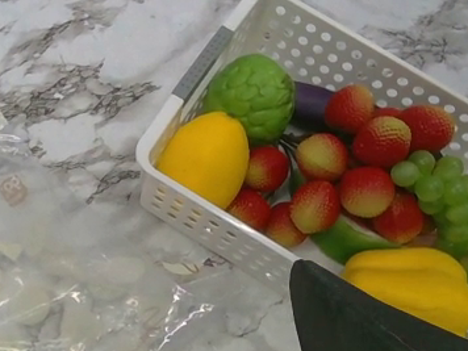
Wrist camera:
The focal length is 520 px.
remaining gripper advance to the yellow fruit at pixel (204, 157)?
181 millimetres

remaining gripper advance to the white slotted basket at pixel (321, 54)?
309 millimetres

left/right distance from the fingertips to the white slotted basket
148 millimetres to the right

